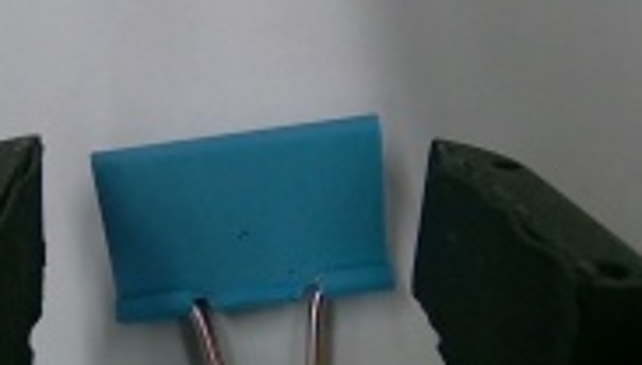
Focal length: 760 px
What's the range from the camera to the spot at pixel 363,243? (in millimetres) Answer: 121
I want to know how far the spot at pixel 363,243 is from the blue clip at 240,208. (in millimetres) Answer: 20
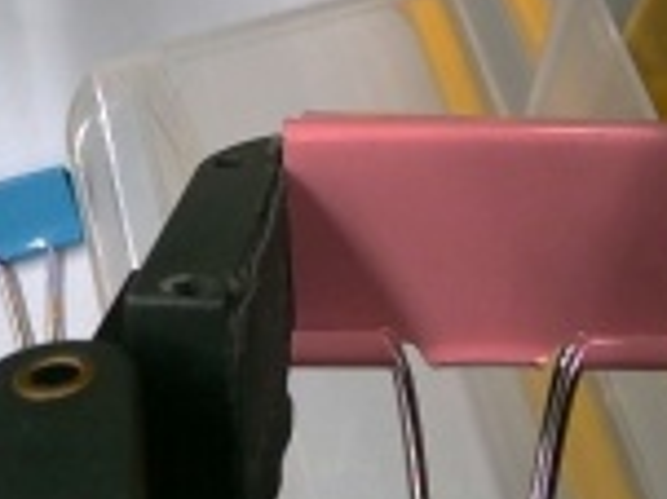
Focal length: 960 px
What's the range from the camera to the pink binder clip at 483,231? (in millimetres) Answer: 83
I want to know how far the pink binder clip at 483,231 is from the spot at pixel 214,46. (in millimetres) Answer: 68
